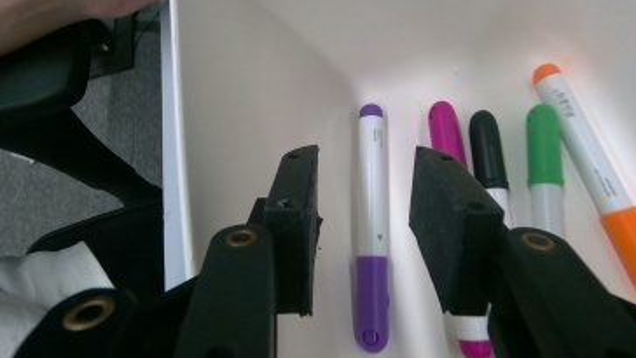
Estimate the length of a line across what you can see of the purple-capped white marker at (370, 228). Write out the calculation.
True size: about 1.7 cm
Opposite edges: (357, 228), (388, 228)
Size in pixels = 388 - 357 = 31 px
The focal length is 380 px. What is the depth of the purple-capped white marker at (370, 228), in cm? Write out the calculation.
Distance = focal length * true size / size in pixels = 380 * 1.7 / 31 = 20.8 cm
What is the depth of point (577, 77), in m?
0.208
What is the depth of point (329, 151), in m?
0.216
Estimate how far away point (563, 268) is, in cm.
6.0
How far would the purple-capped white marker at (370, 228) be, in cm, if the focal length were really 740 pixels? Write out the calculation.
Distance = focal length * true size / size in pixels = 740 * 1.7 / 31 = 40.6 cm
